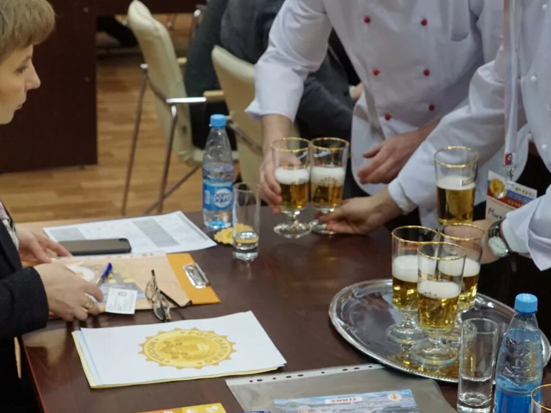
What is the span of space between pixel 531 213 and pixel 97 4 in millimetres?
3415

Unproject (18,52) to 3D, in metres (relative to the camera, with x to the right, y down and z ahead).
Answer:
(-0.45, -0.27, 1.86)

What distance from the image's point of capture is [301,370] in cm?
168

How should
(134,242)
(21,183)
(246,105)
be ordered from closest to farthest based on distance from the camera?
1. (134,242)
2. (246,105)
3. (21,183)

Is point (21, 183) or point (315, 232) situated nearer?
point (315, 232)

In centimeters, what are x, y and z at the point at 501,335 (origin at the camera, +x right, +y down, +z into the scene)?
(36, 21, 174)

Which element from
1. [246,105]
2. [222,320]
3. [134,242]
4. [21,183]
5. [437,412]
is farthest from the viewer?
[21,183]

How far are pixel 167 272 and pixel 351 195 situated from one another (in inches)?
38.8

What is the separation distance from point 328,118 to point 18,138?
2.03 meters

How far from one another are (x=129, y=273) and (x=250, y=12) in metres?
1.70

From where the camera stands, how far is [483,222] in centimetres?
195

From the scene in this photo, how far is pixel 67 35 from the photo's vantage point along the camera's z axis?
15.7ft

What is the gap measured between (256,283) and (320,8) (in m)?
0.86

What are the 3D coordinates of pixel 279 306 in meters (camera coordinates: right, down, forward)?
(0.01, 0.18, 1.90)

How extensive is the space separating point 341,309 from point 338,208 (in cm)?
39

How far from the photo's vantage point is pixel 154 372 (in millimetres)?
1649

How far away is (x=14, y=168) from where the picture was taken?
4.93 meters

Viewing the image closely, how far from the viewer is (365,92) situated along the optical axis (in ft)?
8.56

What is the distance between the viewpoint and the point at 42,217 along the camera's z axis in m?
4.39

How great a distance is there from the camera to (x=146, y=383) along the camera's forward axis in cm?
162

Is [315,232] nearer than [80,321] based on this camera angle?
No

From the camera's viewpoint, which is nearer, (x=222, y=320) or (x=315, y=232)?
(x=222, y=320)

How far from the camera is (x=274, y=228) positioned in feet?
7.47
